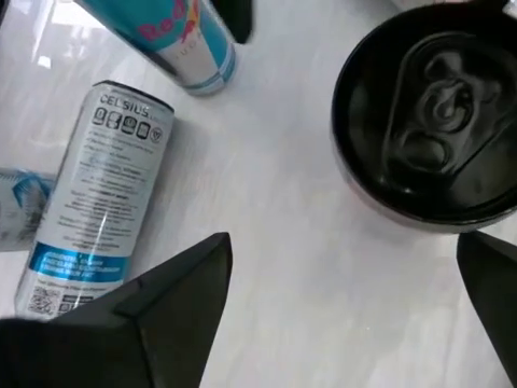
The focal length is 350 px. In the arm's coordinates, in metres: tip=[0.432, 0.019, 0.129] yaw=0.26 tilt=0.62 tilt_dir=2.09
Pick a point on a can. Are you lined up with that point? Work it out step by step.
Can: at (88, 230)
Spot straight below the gripper: (361, 265)
Gap right in the picture: about -0.159 m
Gap up in the picture: about 0.020 m
Picture right, in the arm's axes = (cos(yaw), sin(yaw)) = (cos(0.26), sin(0.26)) = (0.966, 0.257)
Picture up, in the arm's axes = (-sin(yaw), cos(yaw)) = (-0.257, 0.966)
Move = gap right * picture right + gap up * picture up = -0.159 * (0.966, 0.257) + 0.020 * (-0.257, 0.966) = (-0.159, -0.022) m
Goal = tip + move = (0.432, 0.019) + (-0.159, -0.022) = (0.273, -0.003) m
Length of the move = sqrt((-0.159)^2 + (-0.022)^2) = 0.161 m
Lined up (within 0.02 m)? 0.161 >= 0.02, so no
